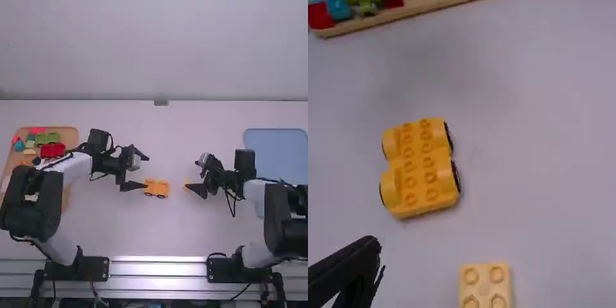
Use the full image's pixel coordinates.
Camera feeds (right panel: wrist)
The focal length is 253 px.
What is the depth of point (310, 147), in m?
0.261
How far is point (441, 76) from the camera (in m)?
0.322
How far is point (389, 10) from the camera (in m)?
0.450
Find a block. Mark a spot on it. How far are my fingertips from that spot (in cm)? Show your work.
Where the fingertips would meet: at (501, 249), depth ≈ 9.5 cm
Block: at (484, 286), depth ≈ 15.2 cm
Ahead = object depth − fingertip depth = 15.2 − 9.5 = 5.7 cm
Right of the fingertips ≈ -1.0 cm
Down from the fingertips ≈ 4.4 cm
Straight-line distance = √(ahead² + right² + down²) = √(5.7² + (-1.0)² + 4.4²) = 7.3 cm
